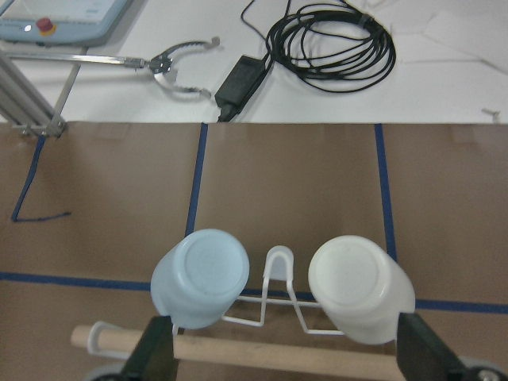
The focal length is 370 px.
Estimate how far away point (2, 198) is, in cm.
50.5
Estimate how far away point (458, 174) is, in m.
0.447
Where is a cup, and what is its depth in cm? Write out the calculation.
Position in the image: (200, 278)
Opposite edges: (171, 249), (229, 307)
Apparent size = √((229 - 171)² + (307 - 249)²) = 82 px
Physical size ≈ 6.3 cm
Distance from the camera = focal length × physical size / apparent size = 370 × 6.3 / 82 = 28.4 cm
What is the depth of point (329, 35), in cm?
68.3
